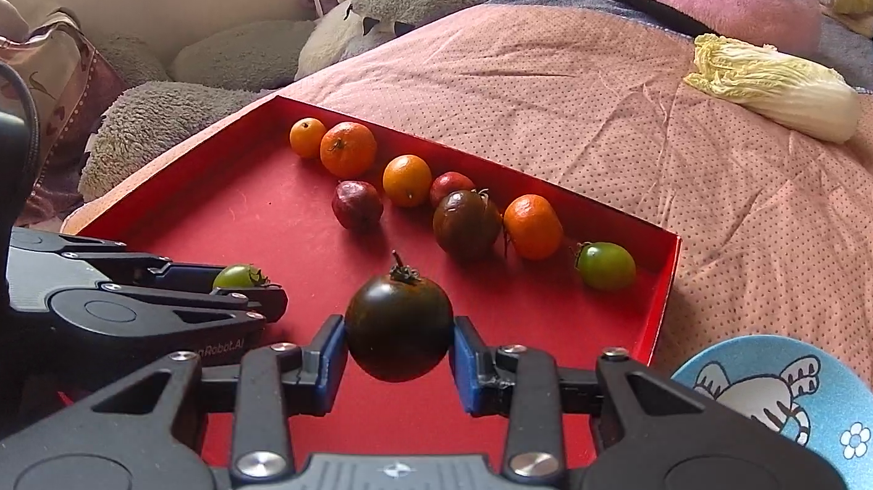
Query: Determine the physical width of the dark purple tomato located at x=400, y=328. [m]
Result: 0.032
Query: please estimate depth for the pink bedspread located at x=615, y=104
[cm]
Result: 38.8
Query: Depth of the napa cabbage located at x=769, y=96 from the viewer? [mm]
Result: 345
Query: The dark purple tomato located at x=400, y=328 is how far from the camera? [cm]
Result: 12.6
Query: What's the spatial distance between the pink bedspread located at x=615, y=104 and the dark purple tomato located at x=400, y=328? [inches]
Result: 14.1
